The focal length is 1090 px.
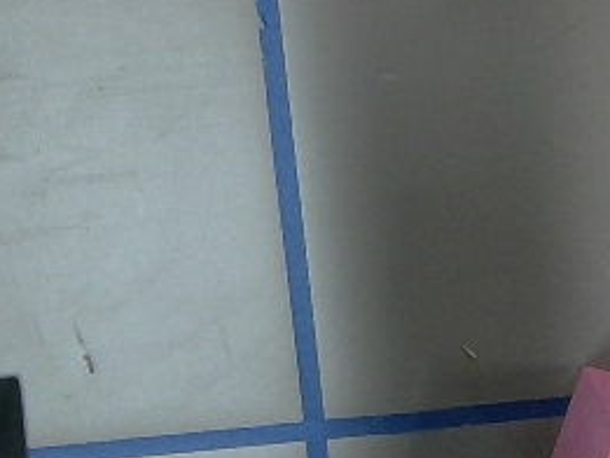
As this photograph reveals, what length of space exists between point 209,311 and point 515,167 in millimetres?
153

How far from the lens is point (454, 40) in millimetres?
471

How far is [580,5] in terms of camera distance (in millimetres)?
466

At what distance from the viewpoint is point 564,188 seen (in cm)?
49.0

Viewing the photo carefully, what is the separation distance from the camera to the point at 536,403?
519mm

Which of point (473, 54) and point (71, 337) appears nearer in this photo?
point (473, 54)

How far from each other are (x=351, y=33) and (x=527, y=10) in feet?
0.249

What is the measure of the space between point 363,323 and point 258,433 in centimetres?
7.3

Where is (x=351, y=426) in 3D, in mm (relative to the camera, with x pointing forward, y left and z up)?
(523, -22, -92)

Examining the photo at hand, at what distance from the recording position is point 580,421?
1.638ft

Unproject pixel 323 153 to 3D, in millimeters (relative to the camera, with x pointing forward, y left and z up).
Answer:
(485, -8, 34)

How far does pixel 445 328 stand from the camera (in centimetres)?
50.9

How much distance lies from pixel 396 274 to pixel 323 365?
5.5 centimetres

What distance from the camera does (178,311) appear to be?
0.507 metres

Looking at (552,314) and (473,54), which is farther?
(552,314)

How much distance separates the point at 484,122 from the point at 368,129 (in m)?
0.051

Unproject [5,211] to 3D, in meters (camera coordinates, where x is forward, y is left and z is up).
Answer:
(0.493, 0.136, 0.008)

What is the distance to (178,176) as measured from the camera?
0.489 metres

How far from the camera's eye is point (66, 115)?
480mm

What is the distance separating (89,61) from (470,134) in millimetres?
171
